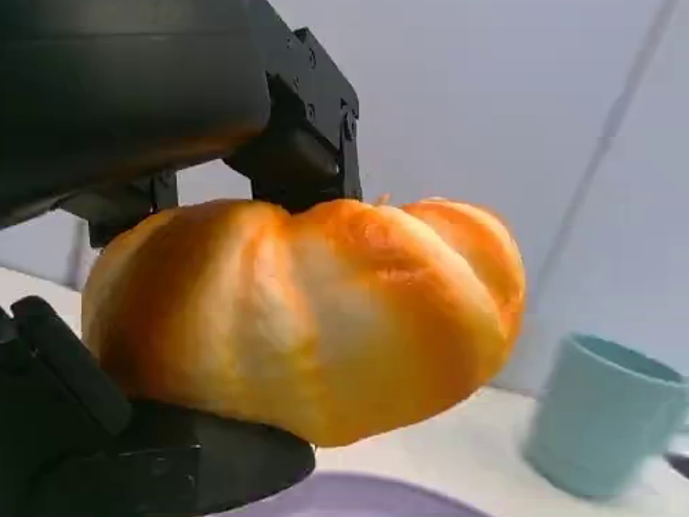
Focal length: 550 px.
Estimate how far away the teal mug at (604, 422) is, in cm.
37.1
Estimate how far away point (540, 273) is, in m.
0.454
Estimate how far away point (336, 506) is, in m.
0.271
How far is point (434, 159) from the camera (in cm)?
40.8
